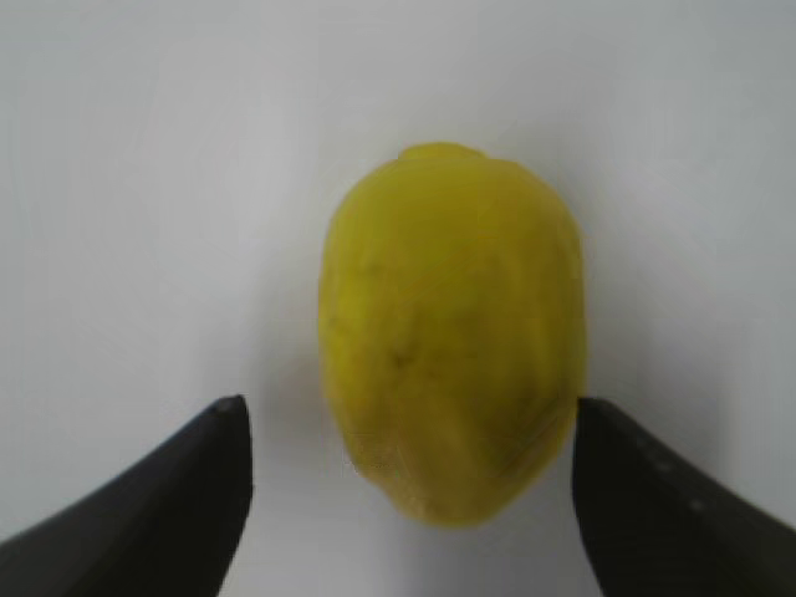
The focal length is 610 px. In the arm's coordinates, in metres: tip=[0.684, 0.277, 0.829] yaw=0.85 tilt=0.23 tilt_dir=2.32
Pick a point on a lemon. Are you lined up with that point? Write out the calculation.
Lemon: at (450, 335)
Going straight down, the gripper lands at: (412, 446)
Error right in the image ≈ 0.005 m
Error up in the image ≈ 0.026 m
Image right, in the arm's axes = (cos(yaw), sin(yaw)) = (cos(0.85), sin(0.85)) = (0.660, 0.751)
Image up, in the arm's axes = (-sin(yaw), cos(yaw)) = (-0.751, 0.660)
Move = error right * image right + error up * image up = 0.005 * (0.660, 0.751) + 0.026 * (-0.751, 0.660) = (-0.016, 0.021) m
New position = tip + move = (0.684, 0.277) + (-0.016, 0.021) = (0.668, 0.298) m
Length of the move = sqrt((-0.016)^2 + 0.021^2) = 0.026 m
Lined up (within 0.02 m)? 0.026 >= 0.02, so no
